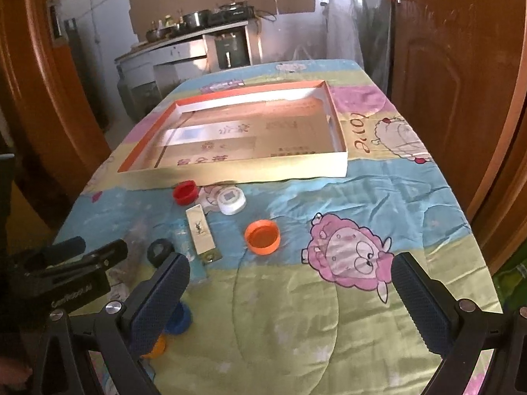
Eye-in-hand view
1. the white cap seen at <232, 201>, width
No need to be exact.
0.03 m, roughly.
2. What's the camera depth reading for the orange cap seen at <262, 238>? No need to be exact.
Around 0.21 m.
3. Say the depth of the cartoon-print quilt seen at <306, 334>. No need to be exact.
Depth: 0.15 m.
